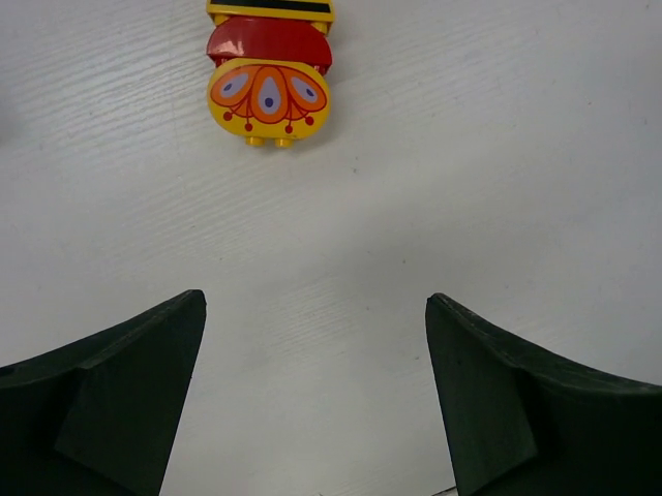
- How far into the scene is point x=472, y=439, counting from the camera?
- Point x=472, y=439 appears at a camera distance of 99mm.
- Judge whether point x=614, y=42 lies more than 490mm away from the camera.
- no
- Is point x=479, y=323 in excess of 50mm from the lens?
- yes
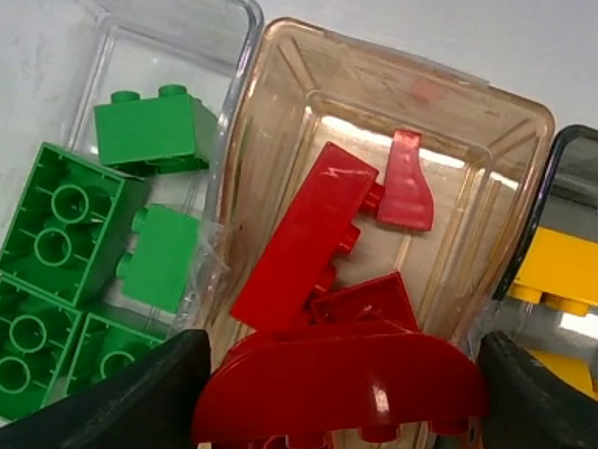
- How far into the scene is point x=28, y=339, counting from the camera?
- Point x=28, y=339 appears at a camera distance of 218mm.
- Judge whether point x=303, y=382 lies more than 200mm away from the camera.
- no
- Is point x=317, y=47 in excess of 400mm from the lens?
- no
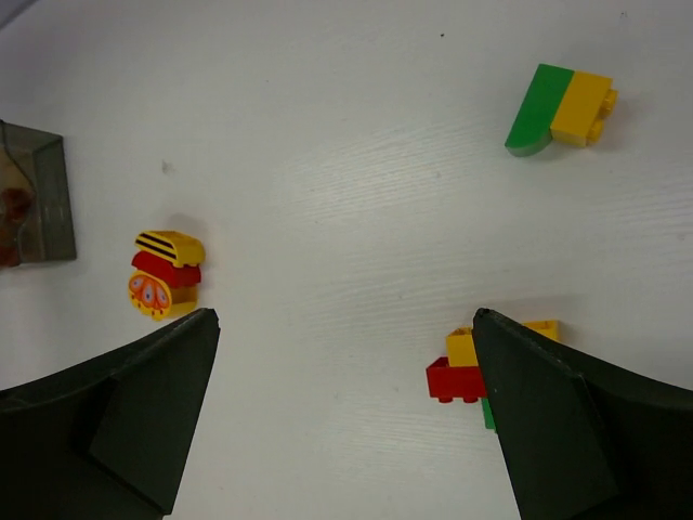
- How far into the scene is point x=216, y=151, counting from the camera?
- Point x=216, y=151 appears at a camera distance of 389mm.
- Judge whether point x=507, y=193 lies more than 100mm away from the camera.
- yes
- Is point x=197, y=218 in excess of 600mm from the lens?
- no
